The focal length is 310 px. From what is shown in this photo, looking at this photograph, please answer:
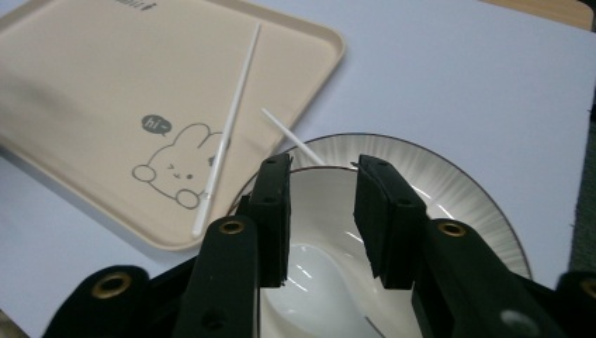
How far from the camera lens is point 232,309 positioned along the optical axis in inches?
1.97

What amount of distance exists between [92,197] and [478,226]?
28.5 cm

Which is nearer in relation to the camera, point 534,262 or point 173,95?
point 534,262

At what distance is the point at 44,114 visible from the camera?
28.6 centimetres

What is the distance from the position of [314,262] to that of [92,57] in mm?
321

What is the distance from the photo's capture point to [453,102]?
0.281 m

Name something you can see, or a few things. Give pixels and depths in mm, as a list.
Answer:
- glossy white spoon (316, 286): 190 mm
- rabbit (180, 169): 251 mm

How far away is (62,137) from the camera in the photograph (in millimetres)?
272

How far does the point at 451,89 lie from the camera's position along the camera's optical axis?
0.289 meters

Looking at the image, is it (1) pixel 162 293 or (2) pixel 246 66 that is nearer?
(1) pixel 162 293

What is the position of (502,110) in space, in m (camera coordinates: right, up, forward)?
(0.186, 0.053, 0.275)

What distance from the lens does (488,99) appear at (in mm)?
282

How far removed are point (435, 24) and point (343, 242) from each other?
0.920 ft

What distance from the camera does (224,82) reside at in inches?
11.76

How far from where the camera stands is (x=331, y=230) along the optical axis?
7.42 inches

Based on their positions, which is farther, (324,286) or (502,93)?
(502,93)

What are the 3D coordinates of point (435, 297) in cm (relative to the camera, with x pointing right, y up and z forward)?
(3.1, -2.9, 6.8)

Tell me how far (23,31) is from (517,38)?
0.551 m
